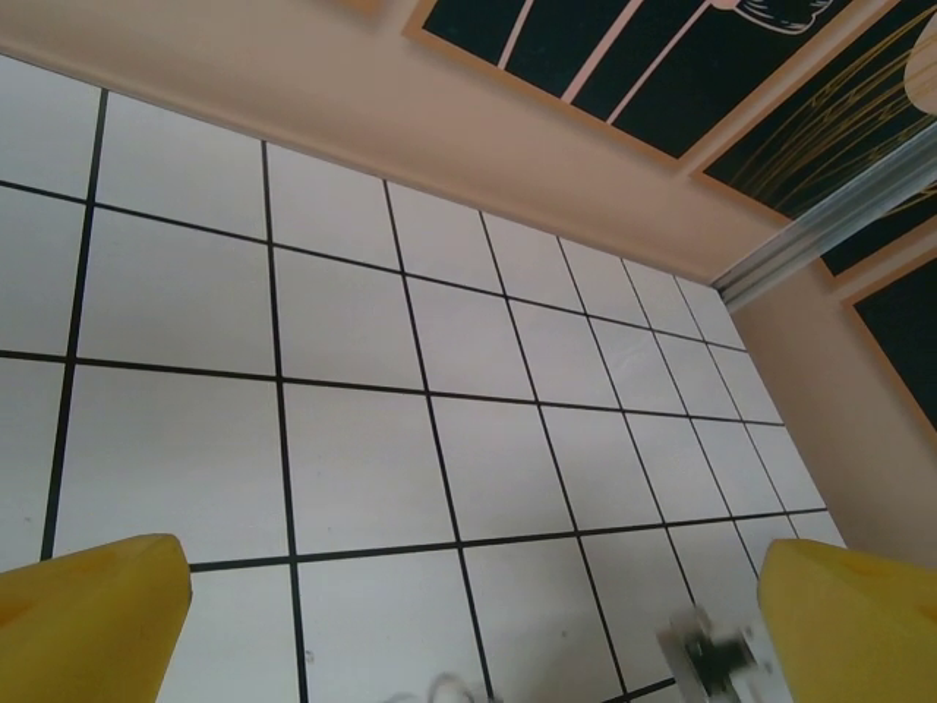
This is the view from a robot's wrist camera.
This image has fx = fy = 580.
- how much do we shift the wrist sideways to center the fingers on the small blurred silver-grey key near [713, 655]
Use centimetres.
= 10.4 right
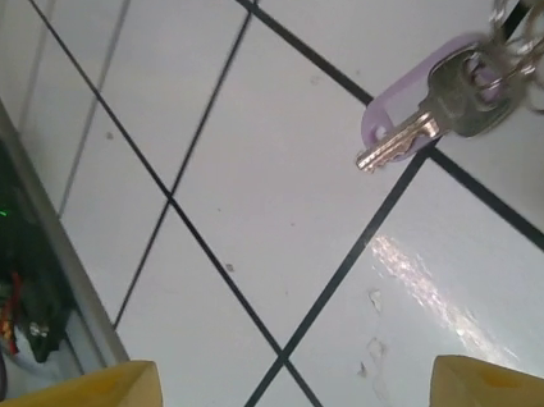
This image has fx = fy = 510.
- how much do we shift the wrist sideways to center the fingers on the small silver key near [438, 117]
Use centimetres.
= 4.3 right
